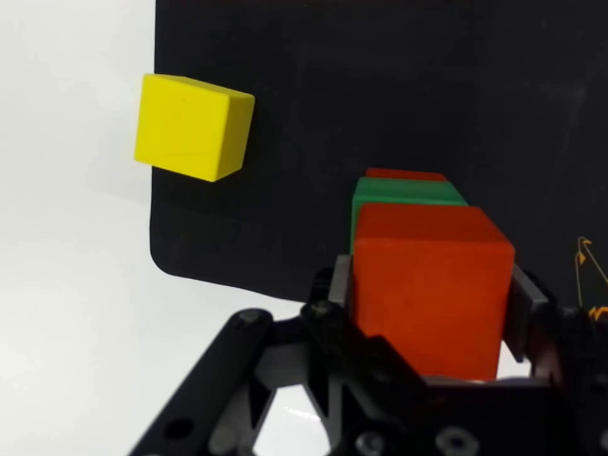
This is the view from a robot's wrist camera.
Assess if the spot at pixel (467, 351) is at a larger distance from the camera than the spot at pixel (278, 101).
A. Yes B. No
Answer:
B. No
dist the spot at pixel (223, 139) to the spot at pixel (567, 284)?
A. 16.9 cm B. 11.9 cm C. 24.1 cm D. 8.3 cm
Answer:
C. 24.1 cm
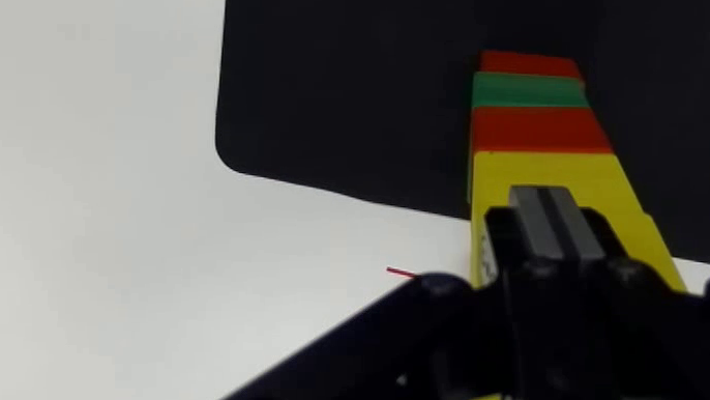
Assess if the spot at pixel (219, 268) is at a larger distance from the camera than the spot at pixel (546, 25).
A. Yes B. No
Answer:
A. Yes
dist the spot at pixel (56, 273) to the spot at pixel (623, 25)?
A. 38.4 cm B. 9.1 cm C. 18.7 cm D. 79.1 cm
Answer:
A. 38.4 cm
